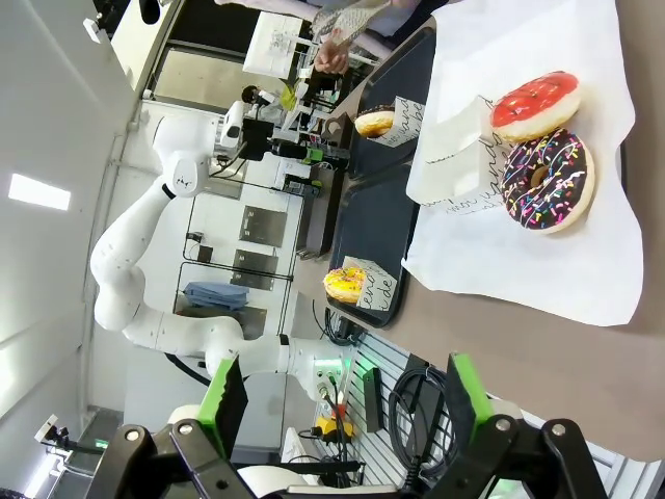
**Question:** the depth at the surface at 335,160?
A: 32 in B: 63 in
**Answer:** A

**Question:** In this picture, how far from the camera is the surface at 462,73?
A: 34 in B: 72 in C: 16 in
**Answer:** C

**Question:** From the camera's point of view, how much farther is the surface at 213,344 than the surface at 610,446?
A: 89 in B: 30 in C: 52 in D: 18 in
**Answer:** B

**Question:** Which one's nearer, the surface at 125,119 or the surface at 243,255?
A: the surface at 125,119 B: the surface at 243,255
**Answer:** A

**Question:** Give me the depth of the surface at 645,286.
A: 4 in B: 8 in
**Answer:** B

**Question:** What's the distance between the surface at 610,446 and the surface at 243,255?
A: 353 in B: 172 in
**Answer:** B

